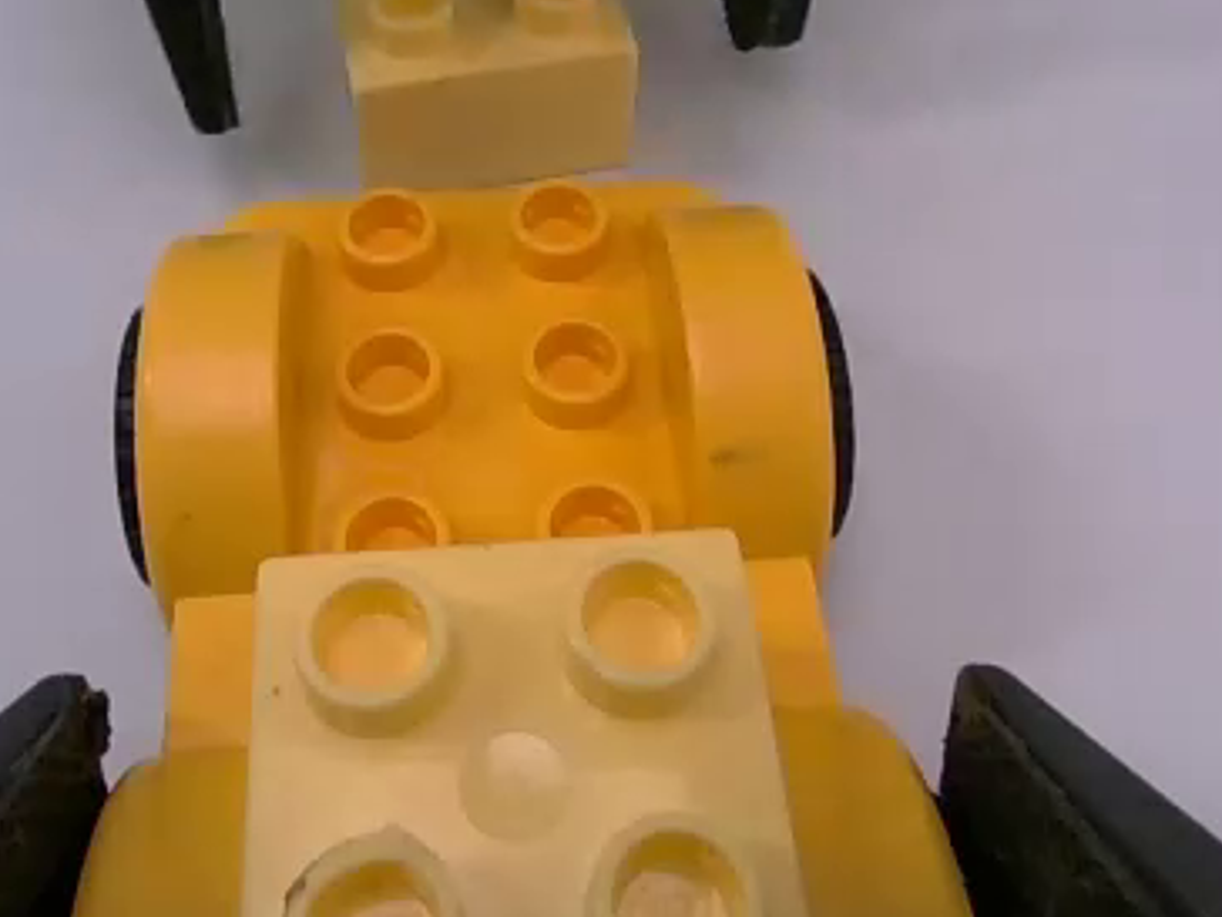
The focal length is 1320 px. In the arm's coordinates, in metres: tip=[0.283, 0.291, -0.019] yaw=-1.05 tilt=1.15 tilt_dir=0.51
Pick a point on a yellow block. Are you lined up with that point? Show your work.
Yellow block: pixel (555, 357)
Spot straight below the gripper: (533, 753)
Error right in the picture ≈ 0.003 m
Error up in the picture ≈ 0.036 m
Picture right, in the arm's axes = (cos(yaw), sin(yaw)) = (cos(-1.05), sin(-1.05)) = (0.498, -0.867)
Picture up, in the arm's axes = (-sin(yaw), cos(yaw)) = (0.867, 0.498)
Move = error right · picture right + error up · picture up = 0.003 · (0.498, -0.867) + 0.036 · (0.867, 0.498) = (0.033, 0.015) m
New position = tip + move = (0.283, 0.291) + (0.033, 0.015) = (0.316, 0.306) m
Length of the move = √(0.033² + 0.015²) = 0.036 m
Lined up (within 0.02 m)? 0.036 ≥ 0.02, so no
